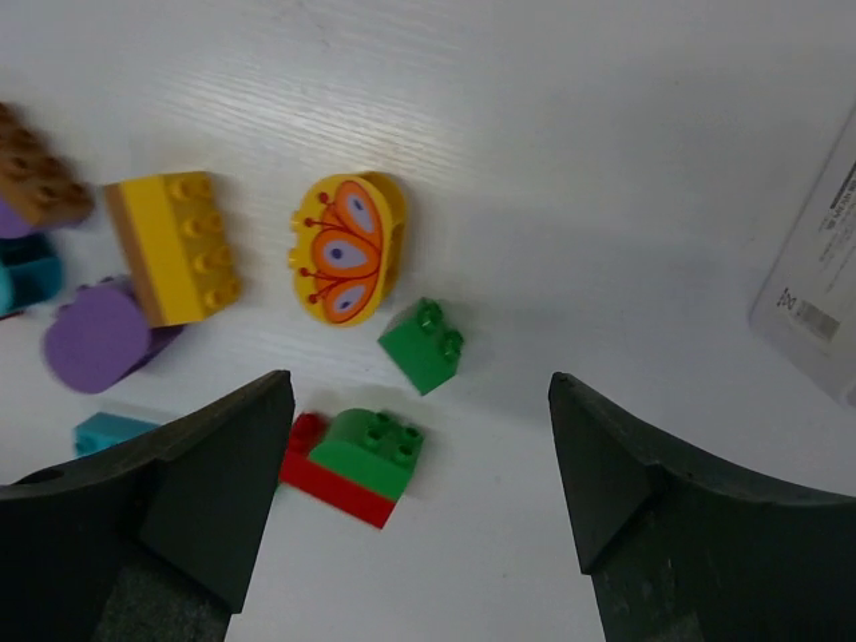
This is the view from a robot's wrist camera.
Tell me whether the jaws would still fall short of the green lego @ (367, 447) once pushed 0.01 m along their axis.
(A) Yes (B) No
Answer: A
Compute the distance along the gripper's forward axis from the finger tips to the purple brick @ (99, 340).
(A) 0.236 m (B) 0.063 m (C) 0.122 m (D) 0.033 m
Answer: B
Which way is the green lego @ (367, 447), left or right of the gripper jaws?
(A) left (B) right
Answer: A
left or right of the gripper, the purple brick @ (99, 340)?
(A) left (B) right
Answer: A
